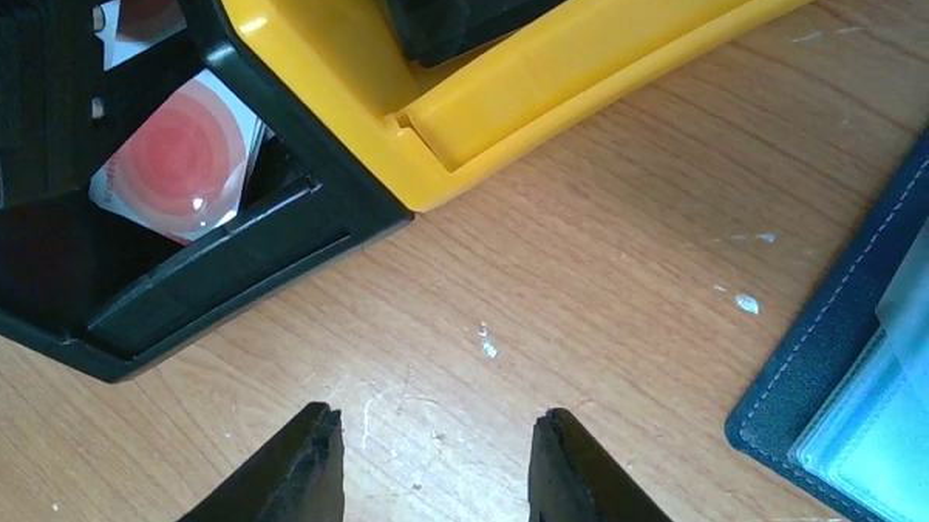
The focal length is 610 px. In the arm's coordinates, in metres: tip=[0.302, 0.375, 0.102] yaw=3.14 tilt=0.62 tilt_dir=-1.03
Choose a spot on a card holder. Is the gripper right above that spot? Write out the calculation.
Card holder: at (830, 334)
Spot straight below the gripper: (549, 344)
Gap right in the picture ≈ 0.071 m
Gap up in the picture ≈ 0.006 m
Picture right, in the arm's axes = (cos(yaw), sin(yaw)) = (cos(3.14), sin(3.14)) = (-1.000, 0.002)
Picture up, in the arm's axes = (-sin(yaw), cos(yaw)) = (-0.002, -1.000)
Move = gap right × picture right + gap up × picture up = 0.071 × (-1.000, 0.002) + 0.006 × (-0.002, -1.000) = (-0.071, -0.006) m
Target = tip + move = (0.302, 0.375) + (-0.071, -0.006) = (0.231, 0.369) m
Length of the move = √((-0.071)² + (-0.006)²) = 0.071 m
Lined up (within 0.02 m)? 0.071 ≥ 0.02, so no
